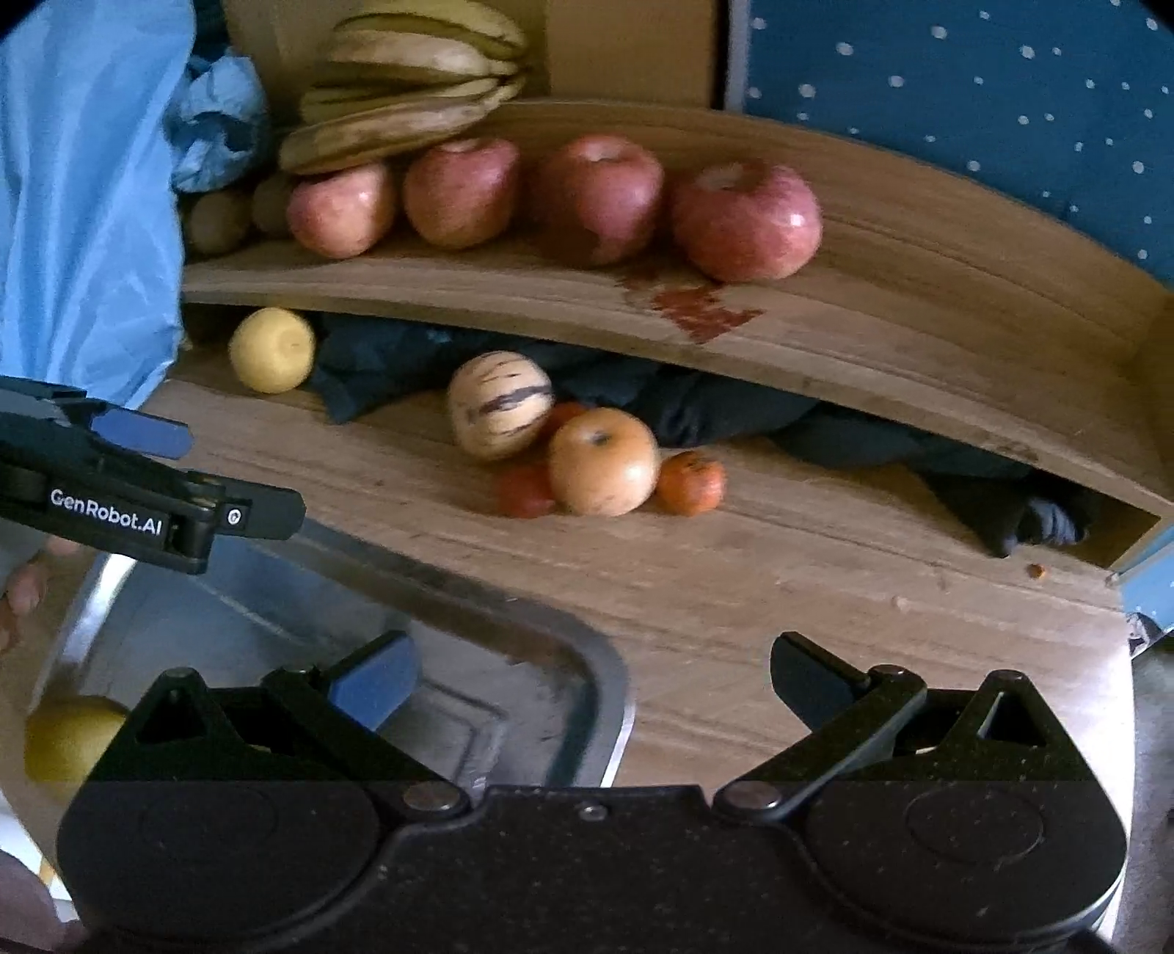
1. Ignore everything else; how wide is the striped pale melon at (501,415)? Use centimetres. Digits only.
5.3
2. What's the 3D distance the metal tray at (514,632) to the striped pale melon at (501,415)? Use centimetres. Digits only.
9.4
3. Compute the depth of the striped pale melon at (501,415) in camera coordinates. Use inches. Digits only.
9.4
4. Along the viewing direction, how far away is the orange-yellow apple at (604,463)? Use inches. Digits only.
8.9
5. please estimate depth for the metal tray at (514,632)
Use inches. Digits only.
8.4
